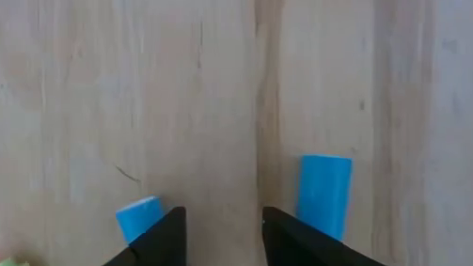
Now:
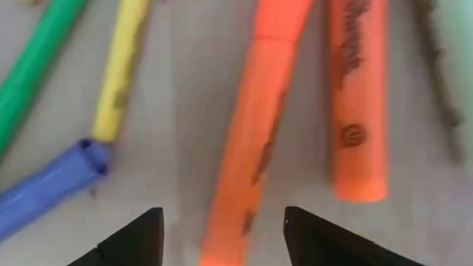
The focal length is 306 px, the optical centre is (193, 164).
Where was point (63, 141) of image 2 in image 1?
out of view
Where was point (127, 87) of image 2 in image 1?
out of view
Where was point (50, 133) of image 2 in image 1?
out of view
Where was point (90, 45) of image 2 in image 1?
out of view
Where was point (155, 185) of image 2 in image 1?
out of view
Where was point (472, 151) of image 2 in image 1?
out of view
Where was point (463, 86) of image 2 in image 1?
out of view
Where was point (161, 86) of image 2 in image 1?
out of view
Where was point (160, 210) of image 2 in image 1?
on the gripper
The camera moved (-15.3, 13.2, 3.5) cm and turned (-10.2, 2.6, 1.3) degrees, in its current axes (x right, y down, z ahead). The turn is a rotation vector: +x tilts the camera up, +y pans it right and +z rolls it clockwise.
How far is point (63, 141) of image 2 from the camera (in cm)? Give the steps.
In image 1: out of view, so can't triangulate
Depth ≈ 13.3 cm
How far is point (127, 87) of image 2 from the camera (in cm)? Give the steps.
In image 1: out of view, so can't triangulate
Depth ≈ 12.6 cm
